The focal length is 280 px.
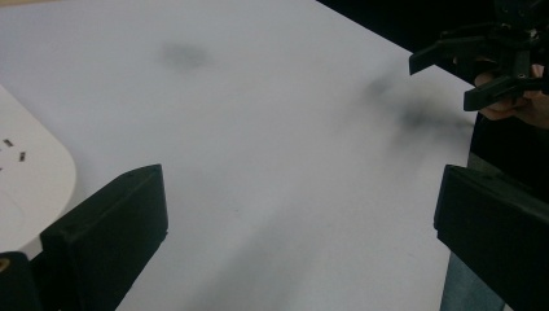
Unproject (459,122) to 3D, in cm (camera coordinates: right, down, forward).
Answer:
(28.0, -5.1, 42.4)

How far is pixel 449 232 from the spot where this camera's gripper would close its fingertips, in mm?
55

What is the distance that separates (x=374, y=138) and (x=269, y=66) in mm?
163

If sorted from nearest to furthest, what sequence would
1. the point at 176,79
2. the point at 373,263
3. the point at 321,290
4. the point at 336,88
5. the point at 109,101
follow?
the point at 321,290 < the point at 373,263 < the point at 109,101 < the point at 176,79 < the point at 336,88

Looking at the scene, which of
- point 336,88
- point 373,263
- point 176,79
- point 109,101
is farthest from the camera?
point 336,88

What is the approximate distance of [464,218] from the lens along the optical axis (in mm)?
77

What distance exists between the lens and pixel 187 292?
0.575 feet

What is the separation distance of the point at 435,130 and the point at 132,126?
1.240 ft

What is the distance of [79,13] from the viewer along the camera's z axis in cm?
32.6

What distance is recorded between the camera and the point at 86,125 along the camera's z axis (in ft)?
0.765

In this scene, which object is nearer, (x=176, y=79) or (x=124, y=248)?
(x=124, y=248)

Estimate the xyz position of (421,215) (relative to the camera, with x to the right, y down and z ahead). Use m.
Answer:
(0.144, 0.059, 0.275)

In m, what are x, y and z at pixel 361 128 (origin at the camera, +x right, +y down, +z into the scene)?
(0.106, -0.033, 0.342)

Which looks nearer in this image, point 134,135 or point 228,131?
point 134,135

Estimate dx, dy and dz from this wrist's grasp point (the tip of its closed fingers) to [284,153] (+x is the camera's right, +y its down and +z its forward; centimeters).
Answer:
(0.0, -1.0, 16.4)

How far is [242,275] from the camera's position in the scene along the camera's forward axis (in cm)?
19.2

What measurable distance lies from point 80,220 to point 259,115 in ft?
0.827

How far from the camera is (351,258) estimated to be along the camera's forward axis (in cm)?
22.3

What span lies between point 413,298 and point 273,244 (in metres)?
0.116

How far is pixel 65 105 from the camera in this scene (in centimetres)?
23.9

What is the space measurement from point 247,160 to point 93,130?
0.430 ft

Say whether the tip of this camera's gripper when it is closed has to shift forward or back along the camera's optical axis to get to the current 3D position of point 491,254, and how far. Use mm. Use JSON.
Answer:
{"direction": "back", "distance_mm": 44}

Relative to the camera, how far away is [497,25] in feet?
1.025

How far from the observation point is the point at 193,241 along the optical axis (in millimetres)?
197

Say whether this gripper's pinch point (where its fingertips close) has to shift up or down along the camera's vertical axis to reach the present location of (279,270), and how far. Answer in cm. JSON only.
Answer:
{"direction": "down", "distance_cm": 7.4}

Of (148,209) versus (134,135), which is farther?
(134,135)

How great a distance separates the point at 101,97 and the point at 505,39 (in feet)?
1.347
